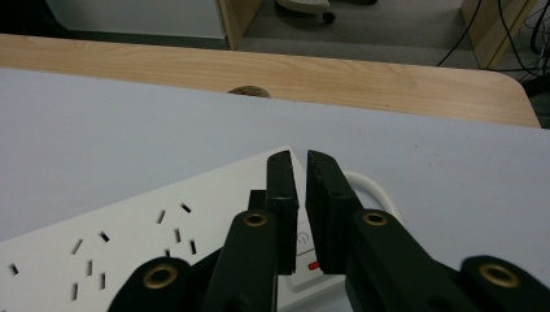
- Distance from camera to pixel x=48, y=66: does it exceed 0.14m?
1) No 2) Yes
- 2
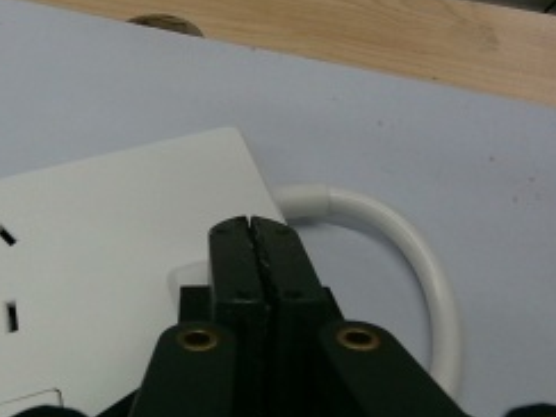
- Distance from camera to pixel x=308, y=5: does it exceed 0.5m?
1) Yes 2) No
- 2
